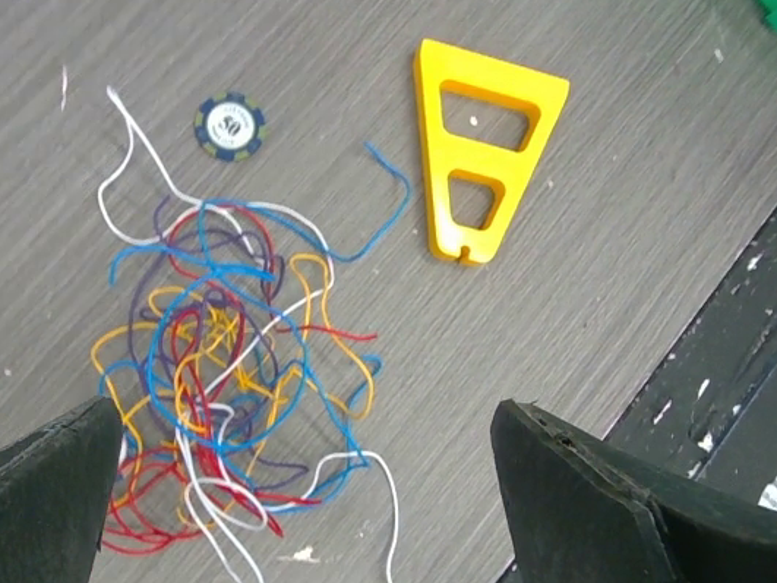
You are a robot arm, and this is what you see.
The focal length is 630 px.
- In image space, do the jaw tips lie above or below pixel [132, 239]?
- below
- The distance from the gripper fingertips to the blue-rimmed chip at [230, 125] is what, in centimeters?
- 25.9 centimeters
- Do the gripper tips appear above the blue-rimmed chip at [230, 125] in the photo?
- no
